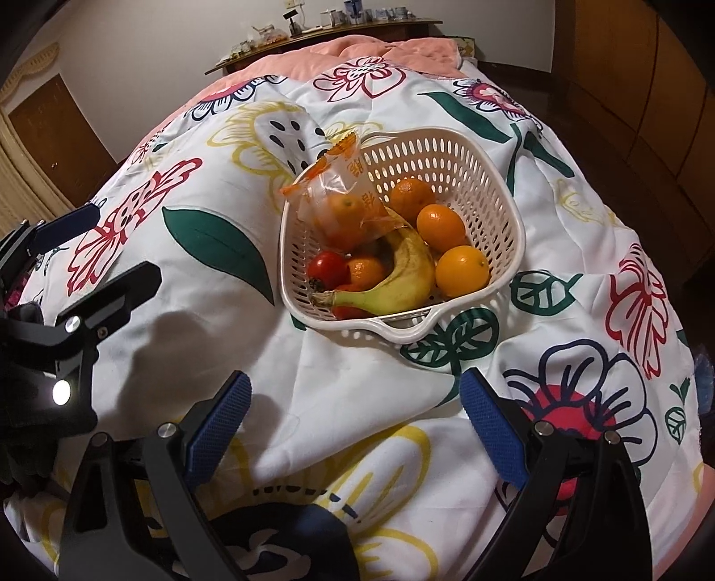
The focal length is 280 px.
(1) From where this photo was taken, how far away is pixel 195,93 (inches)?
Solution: 78.4 inches
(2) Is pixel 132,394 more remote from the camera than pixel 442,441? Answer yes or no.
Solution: no
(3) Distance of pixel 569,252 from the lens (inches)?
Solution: 6.9 inches
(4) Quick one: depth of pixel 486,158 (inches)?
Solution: 6.4 inches
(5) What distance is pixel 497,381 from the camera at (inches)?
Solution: 5.4 inches
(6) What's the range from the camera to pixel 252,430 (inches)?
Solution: 4.0 inches
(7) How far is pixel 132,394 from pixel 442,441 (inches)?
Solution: 5.7 inches
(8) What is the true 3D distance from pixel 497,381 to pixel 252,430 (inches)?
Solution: 5.1 inches
